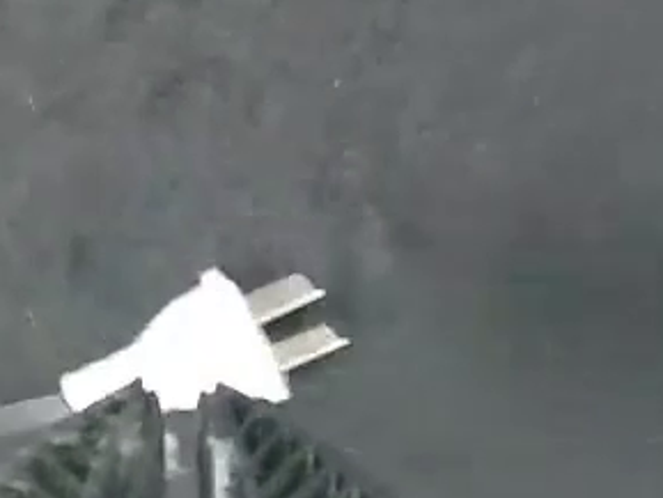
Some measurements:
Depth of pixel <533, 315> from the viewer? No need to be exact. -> Roughly 21 cm from the viewpoint.
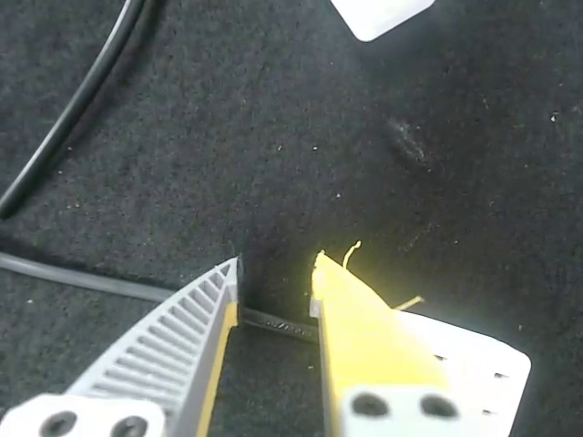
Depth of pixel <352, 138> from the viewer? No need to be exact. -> Roughly 14 cm from the viewpoint.
